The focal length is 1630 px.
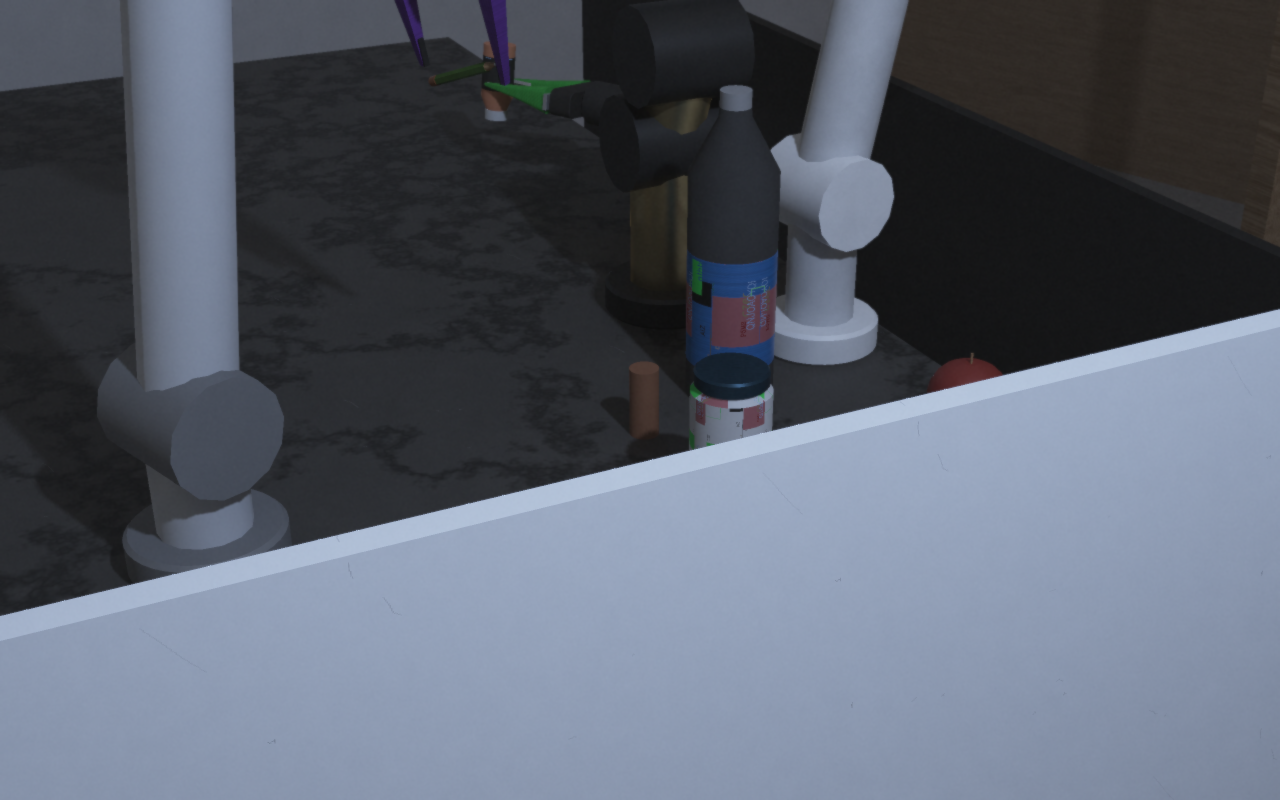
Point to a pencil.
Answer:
(461, 73)

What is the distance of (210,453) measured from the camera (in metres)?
1.267

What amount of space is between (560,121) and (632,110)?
78.4 cm

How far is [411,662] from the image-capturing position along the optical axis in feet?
2.675

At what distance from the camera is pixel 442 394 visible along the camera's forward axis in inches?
64.76

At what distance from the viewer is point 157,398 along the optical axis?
4.129ft

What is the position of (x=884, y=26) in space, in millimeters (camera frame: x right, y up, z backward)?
(237, 363, -1585)

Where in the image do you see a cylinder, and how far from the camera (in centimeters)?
(644, 400), 153.9 centimeters

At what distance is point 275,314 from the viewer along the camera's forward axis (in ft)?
5.981

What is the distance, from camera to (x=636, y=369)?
153.7 cm

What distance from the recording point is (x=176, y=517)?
1.308 metres

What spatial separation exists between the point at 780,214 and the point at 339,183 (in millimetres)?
774

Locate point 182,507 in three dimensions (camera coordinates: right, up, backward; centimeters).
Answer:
(-36.5, -8.6, -130.4)

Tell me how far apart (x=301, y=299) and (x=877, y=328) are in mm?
651

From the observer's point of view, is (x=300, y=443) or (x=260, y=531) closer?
(x=260, y=531)

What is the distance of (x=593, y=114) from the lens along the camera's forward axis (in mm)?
2080

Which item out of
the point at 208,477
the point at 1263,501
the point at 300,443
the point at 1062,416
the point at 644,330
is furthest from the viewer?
the point at 644,330

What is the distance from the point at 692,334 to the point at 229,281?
1.655 ft

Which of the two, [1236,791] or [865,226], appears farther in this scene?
[865,226]
